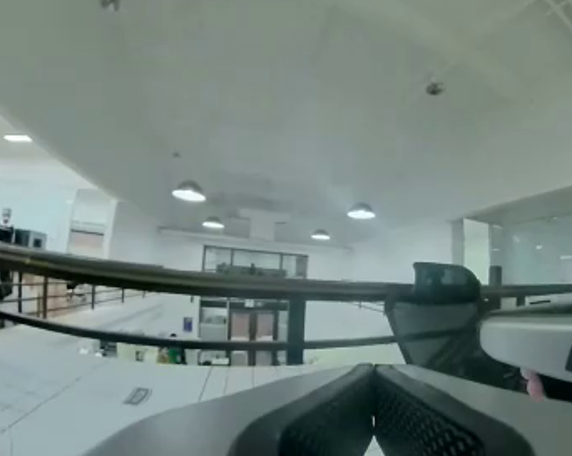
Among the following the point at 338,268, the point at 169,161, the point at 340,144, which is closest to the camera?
the point at 340,144

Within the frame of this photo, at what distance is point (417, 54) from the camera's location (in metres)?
2.303

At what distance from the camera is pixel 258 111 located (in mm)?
3892

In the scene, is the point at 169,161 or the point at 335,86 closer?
the point at 335,86

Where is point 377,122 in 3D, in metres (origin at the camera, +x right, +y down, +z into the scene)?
(1.344, -1.692, 3.615)

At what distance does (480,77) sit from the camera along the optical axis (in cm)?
223.7

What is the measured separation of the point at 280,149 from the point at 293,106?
1189 millimetres

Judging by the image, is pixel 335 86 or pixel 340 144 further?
pixel 340 144

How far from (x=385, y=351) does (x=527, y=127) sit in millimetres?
3933

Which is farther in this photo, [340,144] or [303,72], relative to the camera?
[340,144]

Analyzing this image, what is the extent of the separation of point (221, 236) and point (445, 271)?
6158 mm

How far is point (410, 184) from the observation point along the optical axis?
4620 mm

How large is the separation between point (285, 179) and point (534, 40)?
513.1 cm

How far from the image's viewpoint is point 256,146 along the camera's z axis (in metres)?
4.763

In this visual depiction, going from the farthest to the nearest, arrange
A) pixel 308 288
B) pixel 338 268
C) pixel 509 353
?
1. pixel 338 268
2. pixel 308 288
3. pixel 509 353

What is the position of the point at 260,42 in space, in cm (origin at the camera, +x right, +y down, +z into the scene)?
(-43.2, -216.6, 271.9)

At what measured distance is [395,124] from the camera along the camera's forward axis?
354.6cm

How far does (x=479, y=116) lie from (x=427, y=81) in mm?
1098

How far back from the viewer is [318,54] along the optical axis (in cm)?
271.8

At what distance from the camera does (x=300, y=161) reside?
5.063 meters

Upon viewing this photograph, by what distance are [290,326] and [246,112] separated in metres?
3.829

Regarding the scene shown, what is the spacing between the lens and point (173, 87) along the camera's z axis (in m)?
3.522

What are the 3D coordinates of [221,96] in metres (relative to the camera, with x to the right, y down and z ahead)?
(-1.029, -1.925, 3.664)
